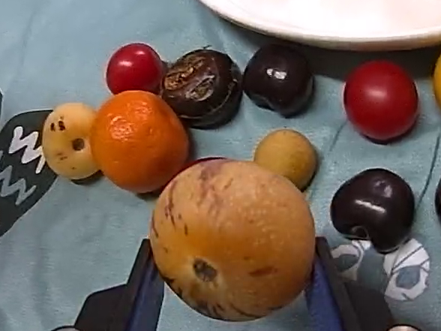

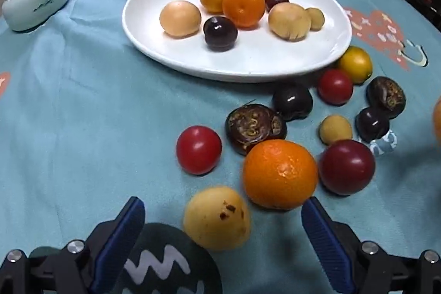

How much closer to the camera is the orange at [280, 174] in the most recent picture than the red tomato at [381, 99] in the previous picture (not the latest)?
5.1 centimetres

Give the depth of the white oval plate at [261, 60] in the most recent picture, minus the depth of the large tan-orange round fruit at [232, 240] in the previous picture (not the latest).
11.4 centimetres

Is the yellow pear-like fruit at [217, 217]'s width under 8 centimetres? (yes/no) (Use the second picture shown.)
yes

